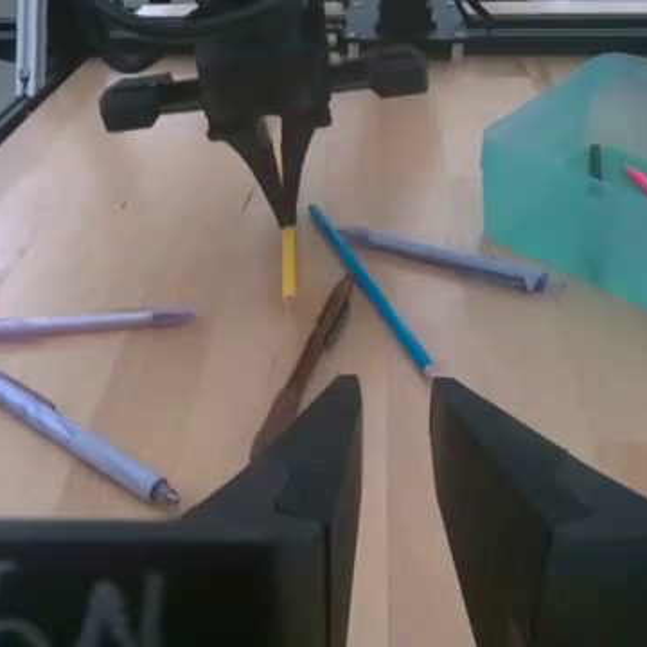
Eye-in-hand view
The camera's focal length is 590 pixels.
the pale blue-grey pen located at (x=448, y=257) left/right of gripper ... right
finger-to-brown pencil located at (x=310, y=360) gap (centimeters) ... 19.5
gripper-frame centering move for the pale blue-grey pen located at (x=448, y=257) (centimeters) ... right 5.5 / down 3.3
